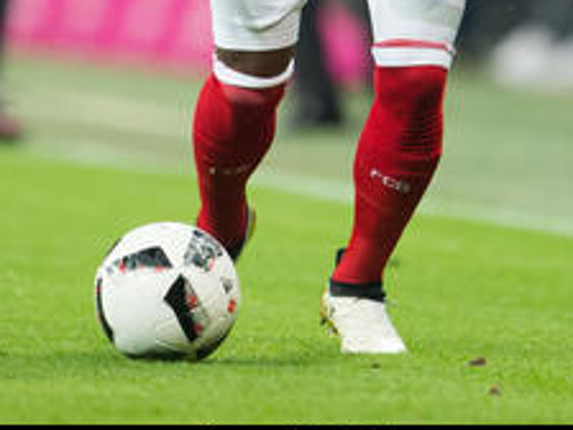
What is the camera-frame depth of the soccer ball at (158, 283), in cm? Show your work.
Edges: (94, 293), (241, 293)
Actual span parallel to the image plane ≈ 26.9 cm
Span in pixels = 241 - 94 = 147 px
Focal length ≈ 5120 px
Depth = focal length * actual span / span in pixels = 5120 * 26.9 / 147 = 936.9 cm
